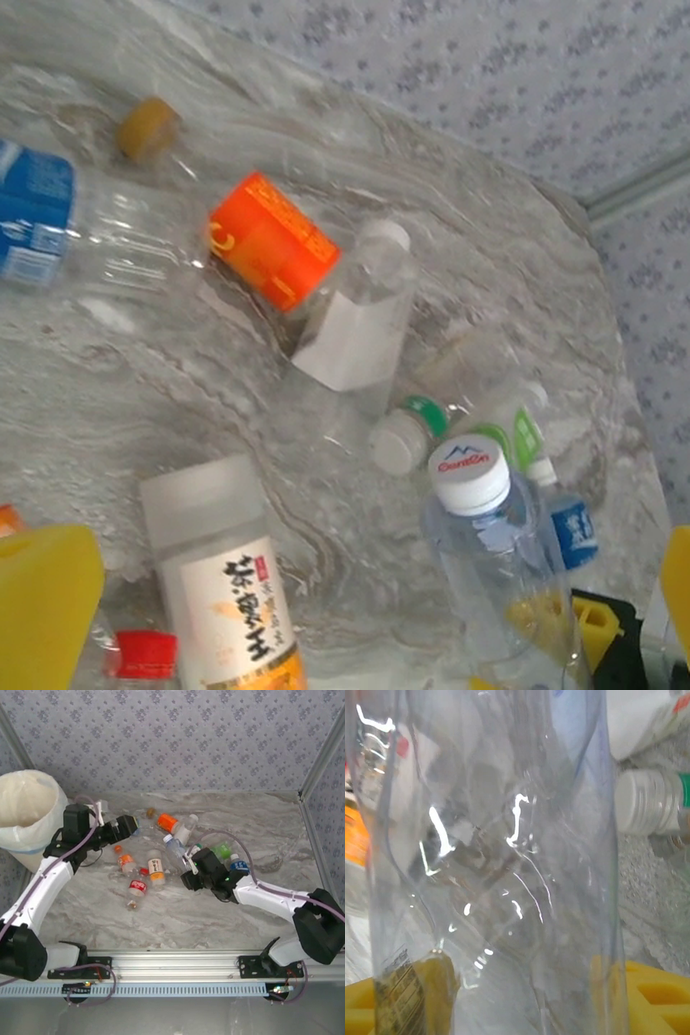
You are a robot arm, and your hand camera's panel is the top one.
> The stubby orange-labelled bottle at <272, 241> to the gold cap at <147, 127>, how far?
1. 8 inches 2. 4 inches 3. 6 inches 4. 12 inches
2. 4 inches
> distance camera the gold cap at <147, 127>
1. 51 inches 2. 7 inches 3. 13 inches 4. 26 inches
3. 13 inches
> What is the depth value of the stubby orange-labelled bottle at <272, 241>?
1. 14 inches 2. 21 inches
1. 14 inches
